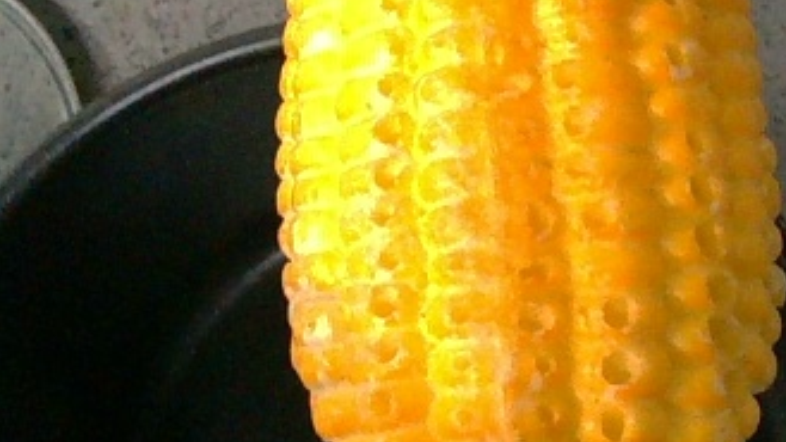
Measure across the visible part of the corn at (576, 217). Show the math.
Actual span ≈ 4.3 cm
Endpoints: (280, 217), (777, 217)
Apparent span = 777 − 280 = 497 px
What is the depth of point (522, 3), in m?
0.08
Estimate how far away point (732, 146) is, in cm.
7.9
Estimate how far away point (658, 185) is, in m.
0.07
